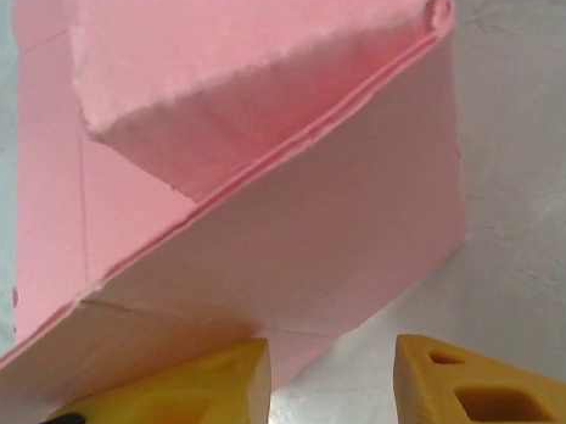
(1) What's the left-right and up-down distance between where the gripper is pointing and the thin pink cardboard paper box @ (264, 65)? Measure in m. Use a full sentence.
Solution: For a straight-on approach to the thin pink cardboard paper box, shift the end effector 0.009 m to the left and 0.059 m up.
